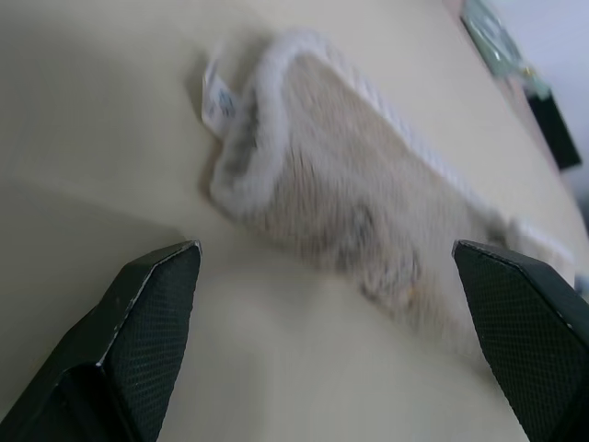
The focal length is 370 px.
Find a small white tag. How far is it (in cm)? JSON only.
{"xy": [219, 100], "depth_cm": 11.4}
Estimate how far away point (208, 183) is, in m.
0.106
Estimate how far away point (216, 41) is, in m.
0.122
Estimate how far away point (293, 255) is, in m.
0.119
